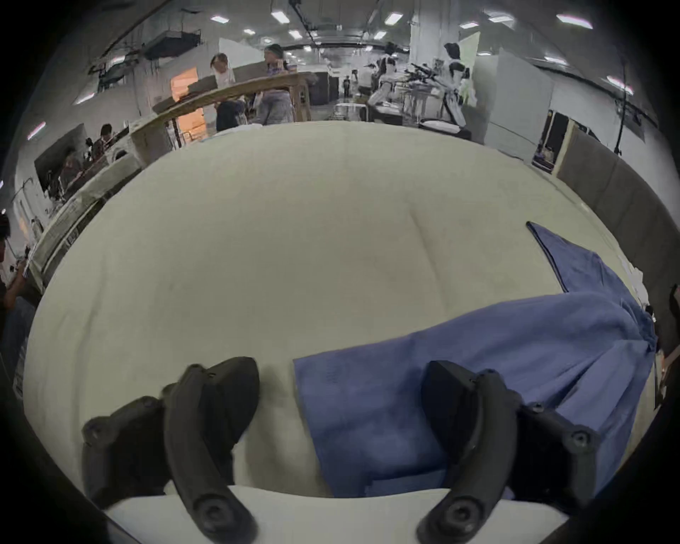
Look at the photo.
Going by depth from the camera, is point (394, 97) the nearer one relative to point (329, 280)?
No.
Can you tell how much farther the camera is from point (175, 172) than from point (511, 281) in centimeters?
Roughly 19.7 centimeters.
Would you say point (259, 103) or point (323, 139) is farther from the camera?
Point (259, 103) is the farther one.
How far is point (426, 203) from me, looking through this camera in centimeters?
Looks like 21.0 centimeters.
Measure point (329, 280) to point (323, 139), straight line. Use centimeters.
roughly 39.5 centimeters
